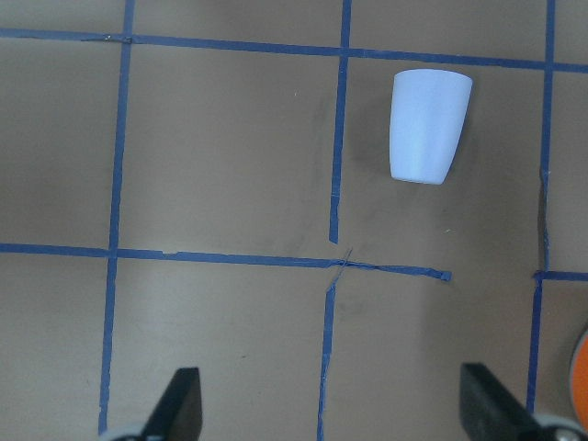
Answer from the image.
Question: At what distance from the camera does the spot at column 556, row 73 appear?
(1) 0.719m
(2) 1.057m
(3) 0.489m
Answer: 3

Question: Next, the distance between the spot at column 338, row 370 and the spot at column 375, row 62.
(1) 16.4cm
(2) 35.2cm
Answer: 2

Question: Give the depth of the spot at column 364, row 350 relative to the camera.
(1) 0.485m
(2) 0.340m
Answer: 1

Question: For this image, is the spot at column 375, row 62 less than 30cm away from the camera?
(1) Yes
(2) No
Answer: 2

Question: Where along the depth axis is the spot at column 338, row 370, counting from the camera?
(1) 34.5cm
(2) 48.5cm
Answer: 2

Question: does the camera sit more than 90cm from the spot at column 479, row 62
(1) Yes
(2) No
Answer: 2

